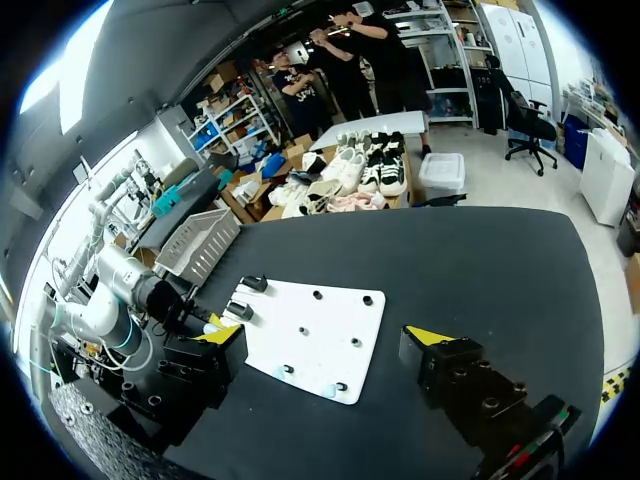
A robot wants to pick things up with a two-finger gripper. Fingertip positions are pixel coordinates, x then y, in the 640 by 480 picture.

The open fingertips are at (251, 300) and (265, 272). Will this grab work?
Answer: Yes

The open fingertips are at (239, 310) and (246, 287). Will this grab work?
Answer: No

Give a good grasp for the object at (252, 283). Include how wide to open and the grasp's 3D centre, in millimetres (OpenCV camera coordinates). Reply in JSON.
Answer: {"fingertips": [[252, 300], [262, 272]], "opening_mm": 63, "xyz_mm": [-127, 67, 385]}

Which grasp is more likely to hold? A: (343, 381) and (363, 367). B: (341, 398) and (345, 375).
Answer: B

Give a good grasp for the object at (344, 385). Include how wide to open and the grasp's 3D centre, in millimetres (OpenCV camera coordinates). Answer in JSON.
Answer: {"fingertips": [[342, 399], [344, 375]], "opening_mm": 32, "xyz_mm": [23, 163, 214]}

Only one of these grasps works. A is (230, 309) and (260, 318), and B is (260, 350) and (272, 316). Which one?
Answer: A

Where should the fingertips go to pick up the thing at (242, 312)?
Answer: [[238, 331], [249, 297]]

